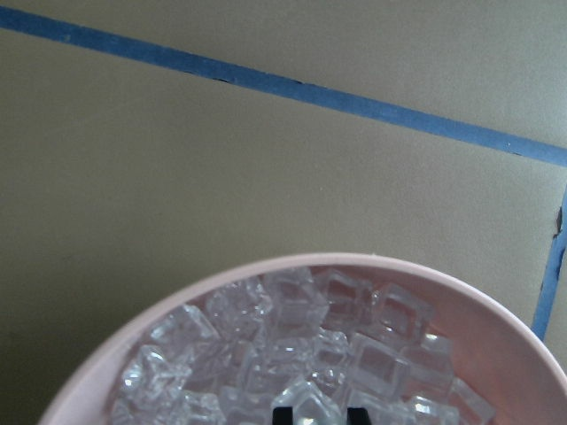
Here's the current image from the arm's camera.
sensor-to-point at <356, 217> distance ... 22.7 cm
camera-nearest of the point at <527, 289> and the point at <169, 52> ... the point at <169, 52>
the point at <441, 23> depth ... 22.4 cm
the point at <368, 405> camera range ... 17.7 cm
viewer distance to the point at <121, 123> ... 20.8 cm
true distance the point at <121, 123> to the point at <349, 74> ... 12.2 cm
